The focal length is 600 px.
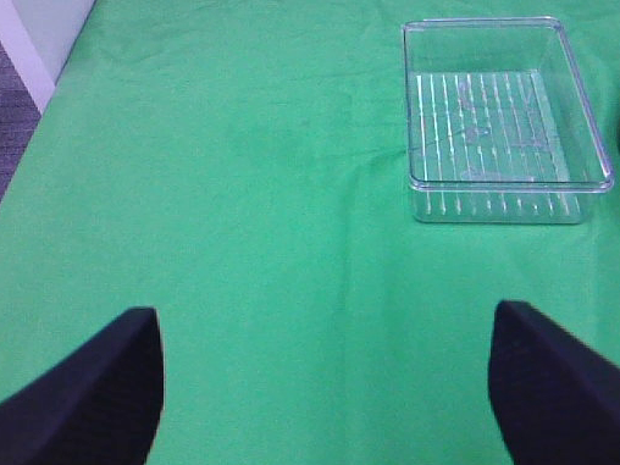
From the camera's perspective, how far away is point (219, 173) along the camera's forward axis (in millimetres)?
481

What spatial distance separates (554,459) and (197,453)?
0.29 meters

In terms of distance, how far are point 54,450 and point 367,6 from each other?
0.60m

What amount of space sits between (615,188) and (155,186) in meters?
0.35

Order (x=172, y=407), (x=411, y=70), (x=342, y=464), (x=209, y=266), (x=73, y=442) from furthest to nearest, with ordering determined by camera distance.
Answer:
(x=411, y=70), (x=209, y=266), (x=172, y=407), (x=342, y=464), (x=73, y=442)

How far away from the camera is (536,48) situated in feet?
1.69

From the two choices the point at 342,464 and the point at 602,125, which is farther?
the point at 602,125

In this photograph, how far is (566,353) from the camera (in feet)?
0.31

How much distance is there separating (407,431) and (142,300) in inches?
7.56

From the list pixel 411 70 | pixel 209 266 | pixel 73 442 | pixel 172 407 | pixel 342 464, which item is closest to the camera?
pixel 73 442

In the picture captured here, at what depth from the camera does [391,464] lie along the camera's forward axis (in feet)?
1.12

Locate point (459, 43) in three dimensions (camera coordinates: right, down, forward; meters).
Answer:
(0.132, -0.166, 0.518)

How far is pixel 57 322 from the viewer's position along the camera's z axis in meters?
0.41

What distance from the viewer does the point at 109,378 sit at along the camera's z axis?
0.313 ft

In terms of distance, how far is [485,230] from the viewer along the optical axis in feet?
1.41

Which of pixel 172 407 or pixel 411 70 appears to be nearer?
pixel 172 407

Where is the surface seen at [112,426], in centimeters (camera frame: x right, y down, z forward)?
(-3.1, 3.0, 9.8)

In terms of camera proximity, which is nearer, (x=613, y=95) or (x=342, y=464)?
(x=342, y=464)

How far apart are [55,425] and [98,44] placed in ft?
1.93

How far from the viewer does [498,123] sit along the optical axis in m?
0.49

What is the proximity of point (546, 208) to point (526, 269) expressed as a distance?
4.5 cm

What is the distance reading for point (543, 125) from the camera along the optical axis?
48.8 cm

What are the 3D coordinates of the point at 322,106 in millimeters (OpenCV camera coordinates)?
(11, -110, 520)
